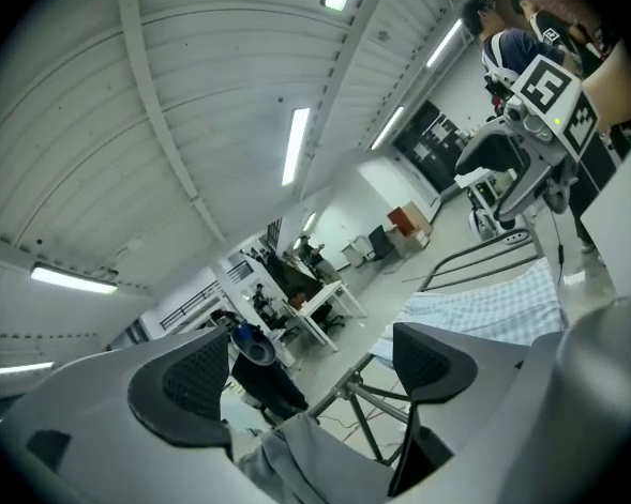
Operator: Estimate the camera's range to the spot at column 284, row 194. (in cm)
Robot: Approximately 354.8 cm.
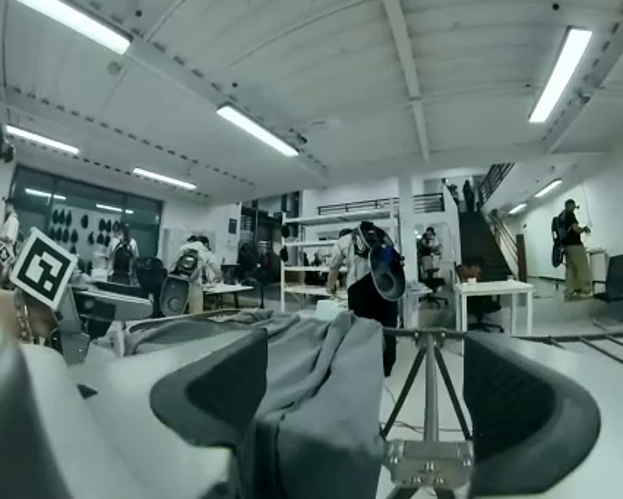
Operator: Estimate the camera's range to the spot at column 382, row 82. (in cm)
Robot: Approximately 177.9 cm.
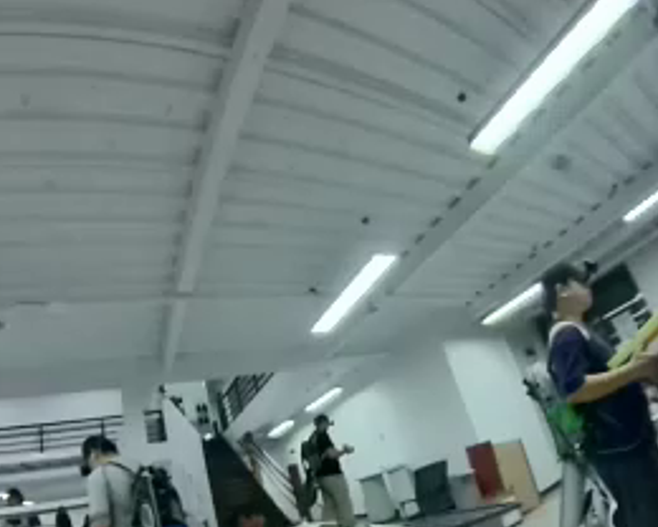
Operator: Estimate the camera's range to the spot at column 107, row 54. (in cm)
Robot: Approximately 148.7 cm.
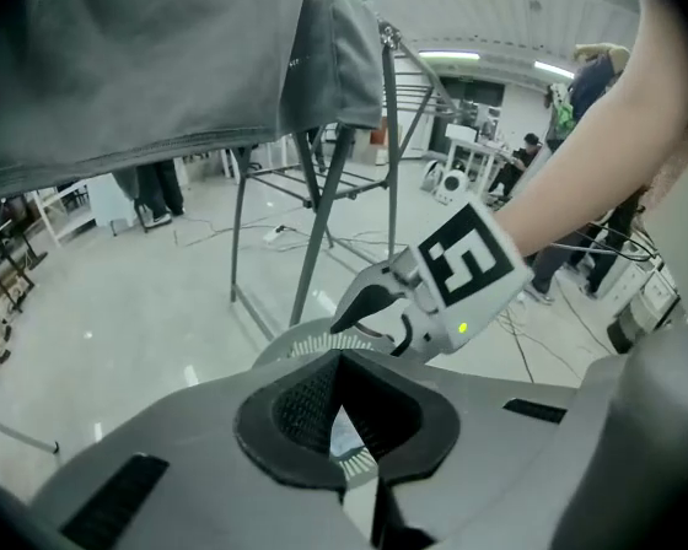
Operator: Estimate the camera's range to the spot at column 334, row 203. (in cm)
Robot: Approximately 172.0 cm.
